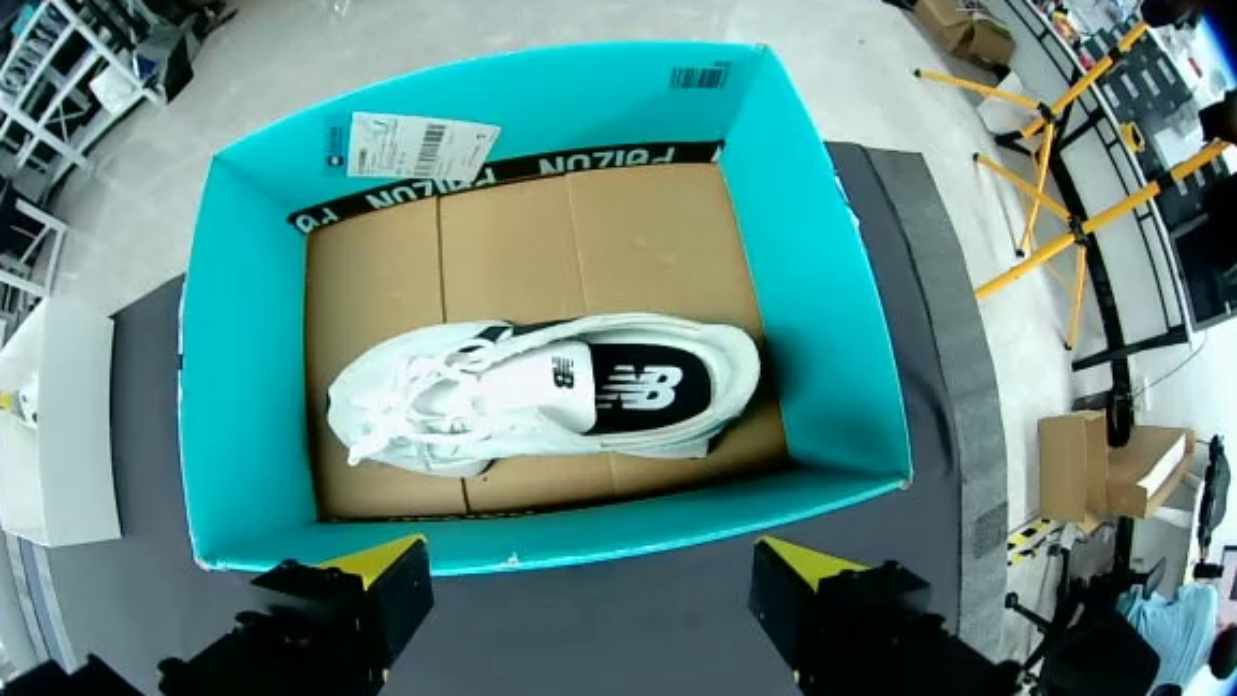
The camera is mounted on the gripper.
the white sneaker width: 73 millimeters
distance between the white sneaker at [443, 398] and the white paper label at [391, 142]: 193 millimeters
